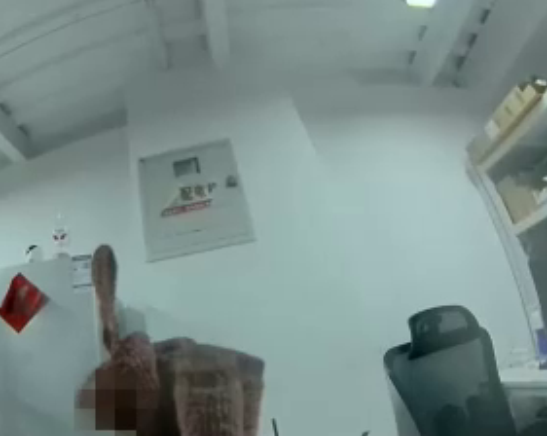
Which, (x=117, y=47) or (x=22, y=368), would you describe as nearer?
(x=22, y=368)

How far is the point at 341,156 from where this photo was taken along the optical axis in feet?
5.878

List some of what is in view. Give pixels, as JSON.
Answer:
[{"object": "reddish-brown cloth", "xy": [199, 394]}]

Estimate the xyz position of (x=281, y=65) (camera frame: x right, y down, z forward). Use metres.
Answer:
(0.083, -1.086, 2.119)

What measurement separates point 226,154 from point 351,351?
1.046m

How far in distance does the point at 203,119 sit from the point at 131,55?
70.1cm

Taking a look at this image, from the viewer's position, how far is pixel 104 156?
1.693m

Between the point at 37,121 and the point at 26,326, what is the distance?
1.742 meters

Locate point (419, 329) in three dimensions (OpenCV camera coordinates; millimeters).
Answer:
(600, 411, 1099)

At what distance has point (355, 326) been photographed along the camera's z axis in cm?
111.9

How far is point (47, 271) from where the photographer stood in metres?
0.756

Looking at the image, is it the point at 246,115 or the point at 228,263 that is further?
the point at 246,115

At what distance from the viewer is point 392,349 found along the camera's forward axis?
1.106 meters

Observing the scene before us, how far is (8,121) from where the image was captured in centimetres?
156.0

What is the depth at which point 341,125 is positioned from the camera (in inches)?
75.84

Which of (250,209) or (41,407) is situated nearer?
(41,407)

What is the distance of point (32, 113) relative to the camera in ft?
5.408

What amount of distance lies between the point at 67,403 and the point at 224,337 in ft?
2.016
